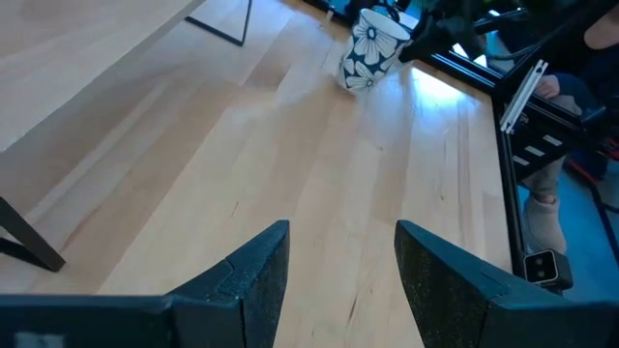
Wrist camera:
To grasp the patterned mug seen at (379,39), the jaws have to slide right.
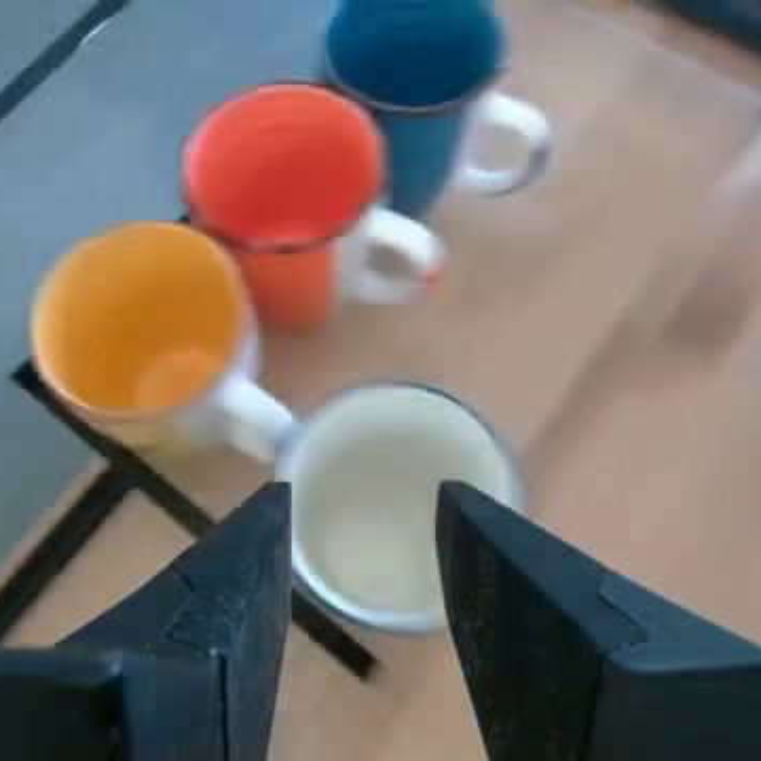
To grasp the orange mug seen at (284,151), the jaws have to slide left.
